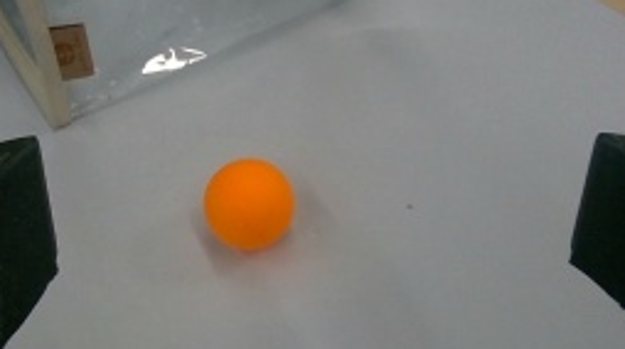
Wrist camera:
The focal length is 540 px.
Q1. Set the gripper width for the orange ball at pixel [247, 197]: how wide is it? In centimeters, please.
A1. 3.8 centimeters

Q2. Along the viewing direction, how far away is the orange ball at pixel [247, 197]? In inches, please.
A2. 8.7 inches

